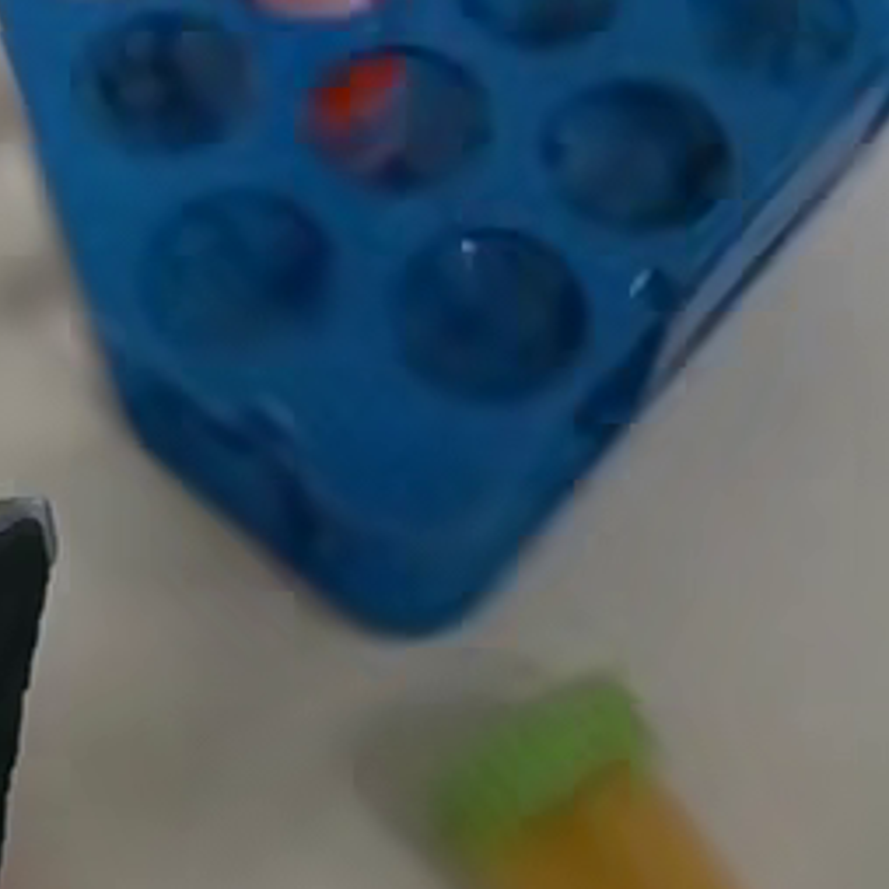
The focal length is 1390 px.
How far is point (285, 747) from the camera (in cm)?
20.5
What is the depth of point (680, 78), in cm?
20.8
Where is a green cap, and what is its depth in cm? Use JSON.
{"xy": [572, 736], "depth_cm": 18.5}
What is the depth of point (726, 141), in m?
0.203
